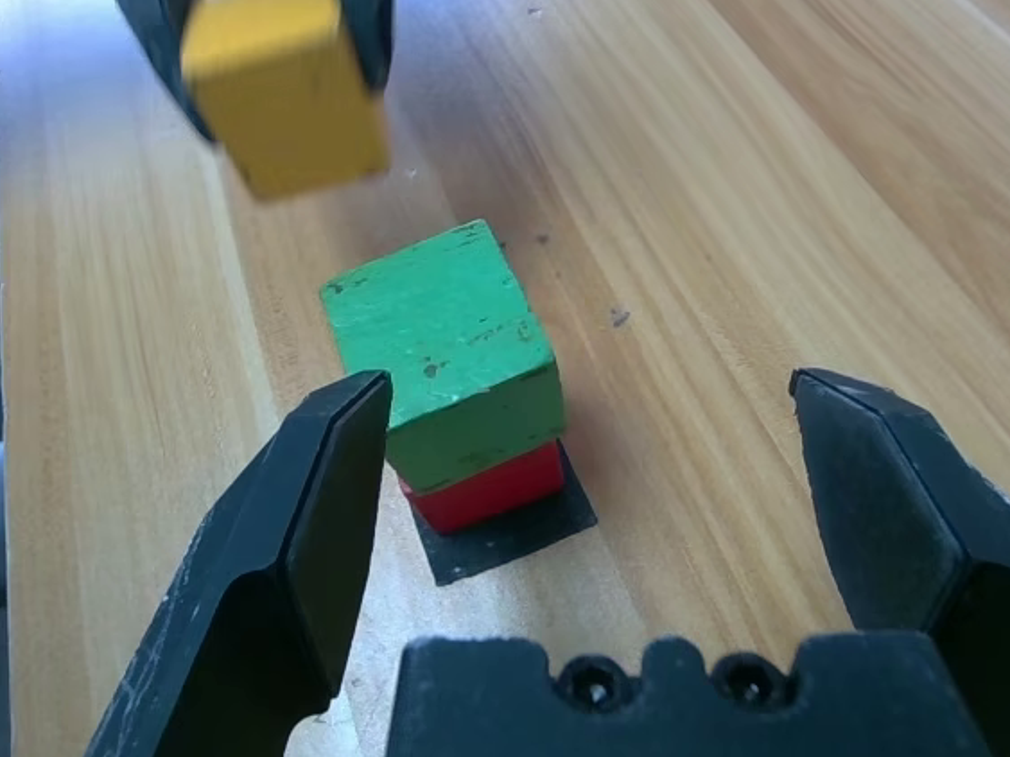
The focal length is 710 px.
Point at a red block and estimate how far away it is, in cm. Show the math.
Position in the image: (524, 478)
Edge pixels: (415, 508), (561, 470)
Size in the image = √((561 - 415)² + (508 - 470)²) = 151 px
True size ≈ 4.3 cm
Distance = focal length · true size / size in the image = 710 · 4.3 / 151 = 20.2 cm
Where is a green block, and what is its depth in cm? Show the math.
Position in the image: (438, 314)
Edge pixels: (402, 250), (493, 463)
Size in the image = √((493 - 402)² + (463 - 250)²) = 232 px
True size ≈ 5.5 cm
Distance = focal length · true size / size in the image = 710 · 5.5 / 232 = 16.8 cm
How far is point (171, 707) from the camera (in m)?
0.066
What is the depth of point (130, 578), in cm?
21.9
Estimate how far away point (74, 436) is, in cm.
24.6
